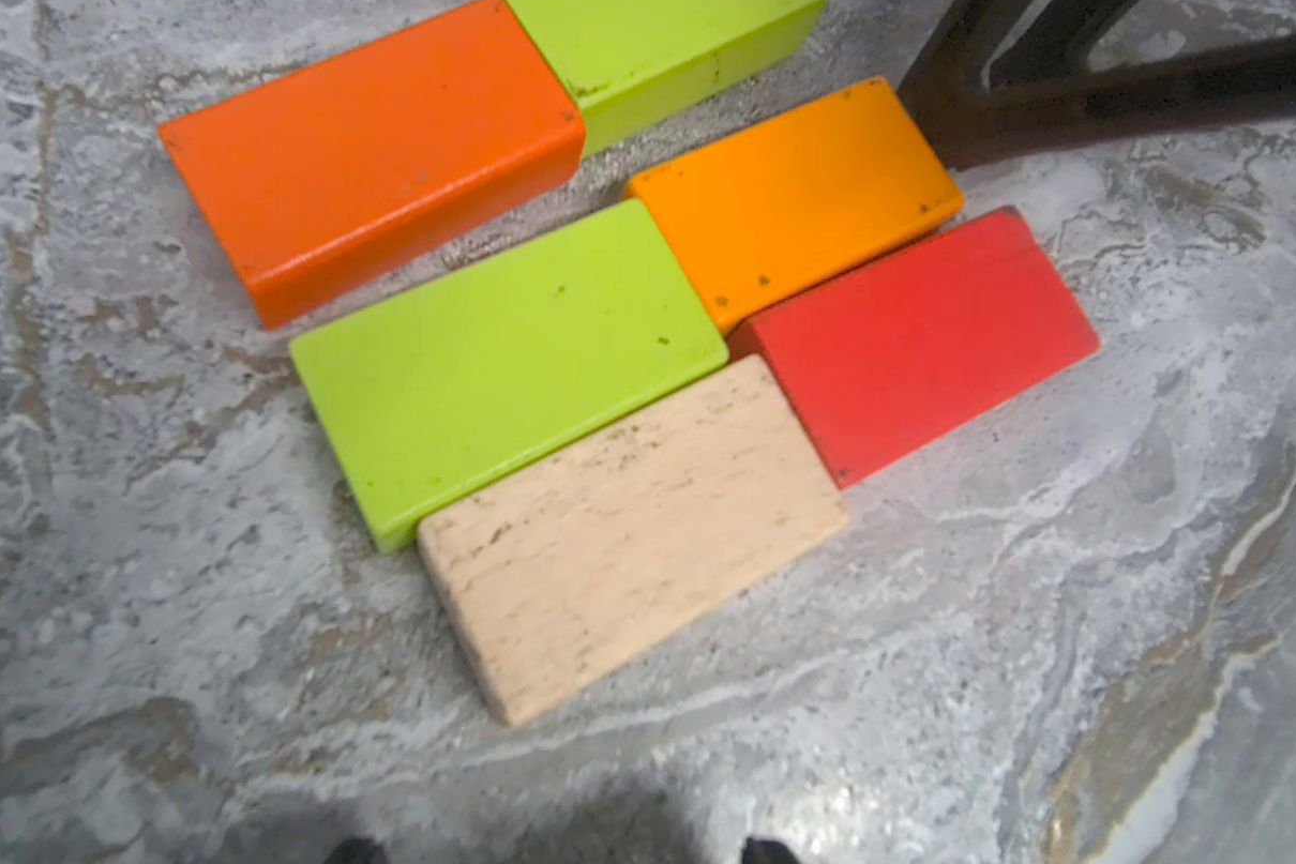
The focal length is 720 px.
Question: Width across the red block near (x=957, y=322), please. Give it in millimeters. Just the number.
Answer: 27

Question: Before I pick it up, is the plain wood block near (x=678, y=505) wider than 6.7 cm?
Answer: no

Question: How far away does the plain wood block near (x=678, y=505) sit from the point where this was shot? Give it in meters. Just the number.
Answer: 0.101

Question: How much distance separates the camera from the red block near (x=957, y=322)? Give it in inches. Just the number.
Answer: 4.5

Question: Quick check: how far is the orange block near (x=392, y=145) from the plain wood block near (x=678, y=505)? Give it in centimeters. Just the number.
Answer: 6.5

